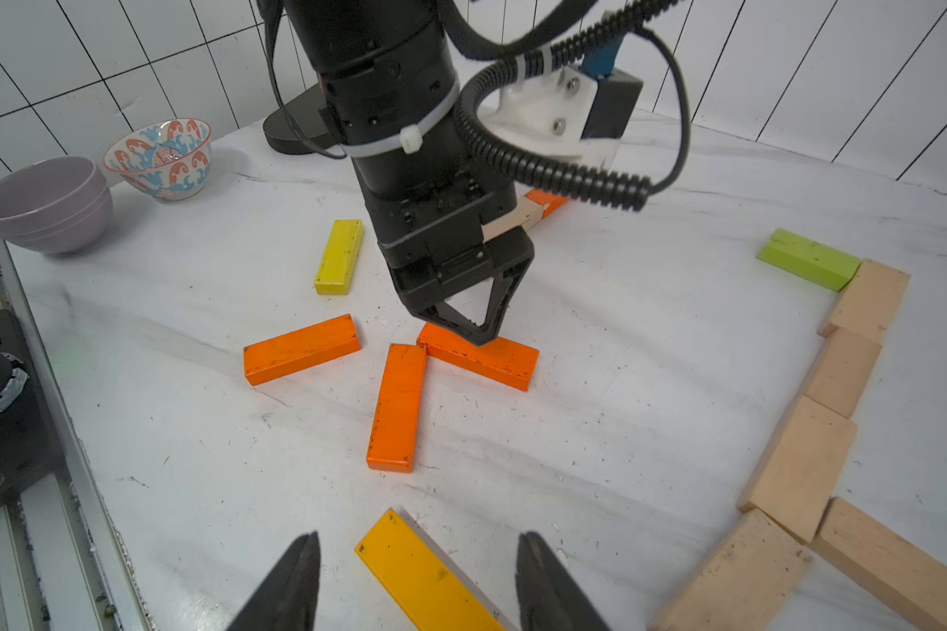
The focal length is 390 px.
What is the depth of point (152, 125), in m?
0.486
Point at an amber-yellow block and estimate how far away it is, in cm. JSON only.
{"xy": [461, 629], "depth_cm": 19.1}
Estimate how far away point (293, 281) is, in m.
0.375
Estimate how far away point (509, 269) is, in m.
0.206
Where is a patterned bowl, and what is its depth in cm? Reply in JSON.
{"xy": [172, 143], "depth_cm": 49.4}
